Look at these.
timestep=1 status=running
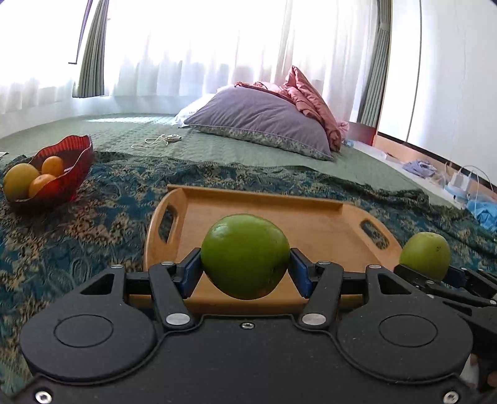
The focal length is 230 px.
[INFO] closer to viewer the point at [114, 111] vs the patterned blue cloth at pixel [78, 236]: patterned blue cloth at pixel [78, 236]
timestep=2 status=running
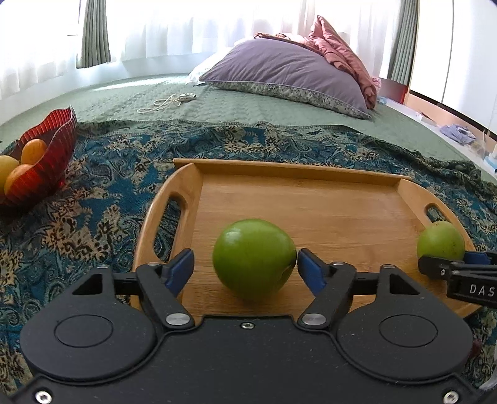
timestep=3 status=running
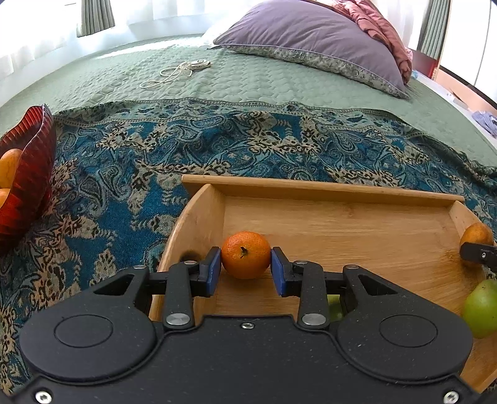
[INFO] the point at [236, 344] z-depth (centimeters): 5.1
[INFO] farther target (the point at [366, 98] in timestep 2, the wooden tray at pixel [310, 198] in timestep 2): point at [366, 98] in timestep 2
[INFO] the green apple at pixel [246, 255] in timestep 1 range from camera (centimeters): 12.0
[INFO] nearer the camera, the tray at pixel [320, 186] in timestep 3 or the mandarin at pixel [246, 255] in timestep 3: mandarin
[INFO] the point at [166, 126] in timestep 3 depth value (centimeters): 32.0
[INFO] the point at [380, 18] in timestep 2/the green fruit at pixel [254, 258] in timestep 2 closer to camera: green fruit at pixel [254, 258] in timestep 2
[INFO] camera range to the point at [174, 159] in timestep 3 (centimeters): 26.1
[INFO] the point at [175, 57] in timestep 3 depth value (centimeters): 67.2
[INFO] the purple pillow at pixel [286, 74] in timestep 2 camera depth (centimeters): 76.4
